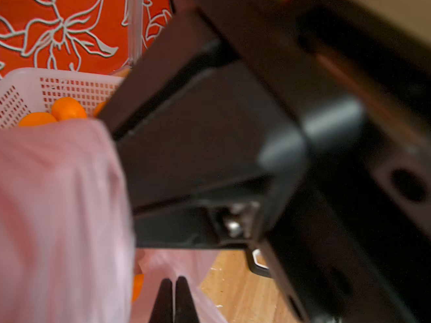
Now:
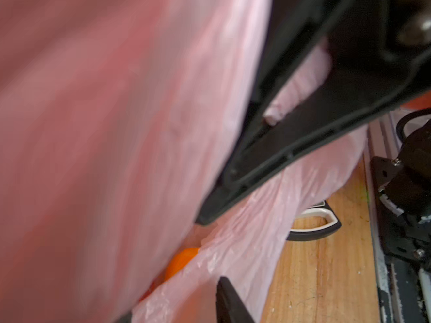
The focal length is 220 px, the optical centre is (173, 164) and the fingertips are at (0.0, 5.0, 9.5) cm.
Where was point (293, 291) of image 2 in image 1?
[251, 322]
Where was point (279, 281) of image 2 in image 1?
[241, 310]
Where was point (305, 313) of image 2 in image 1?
out of view
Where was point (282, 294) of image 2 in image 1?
out of view
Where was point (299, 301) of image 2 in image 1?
out of view
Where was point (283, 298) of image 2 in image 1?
out of view
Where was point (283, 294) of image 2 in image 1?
out of view
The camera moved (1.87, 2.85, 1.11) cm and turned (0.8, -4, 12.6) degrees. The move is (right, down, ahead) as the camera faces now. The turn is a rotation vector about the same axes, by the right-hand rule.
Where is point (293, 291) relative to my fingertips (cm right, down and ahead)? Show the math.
In image 1: (251, 322)
Lens distortion: small, but non-square pixels can throw off triangulation
Depth by eye: about 28.8 cm
Right of the camera: about 15.6 cm
Down from the camera: about 15.6 cm
From the fingertips = (right, down, depth) - fingertips = (15.6, 15.6, 28.8) - (0.0, 5.0, 9.5) = (15.6, 10.6, 19.3) cm
Is that point where the fingertips would close? no
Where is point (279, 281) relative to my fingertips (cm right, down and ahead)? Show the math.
In image 1: (241, 310)
Lens distortion: small, but non-square pixels can throw off triangulation
Depth by eye: about 29.7 cm
Right of the camera: about 14.3 cm
Down from the camera: about 14.8 cm
From the fingertips = (right, down, depth) - fingertips = (14.3, 14.8, 29.7) - (0.0, 5.0, 9.5) = (14.3, 9.8, 20.2) cm
Is that point where the fingertips would close? no
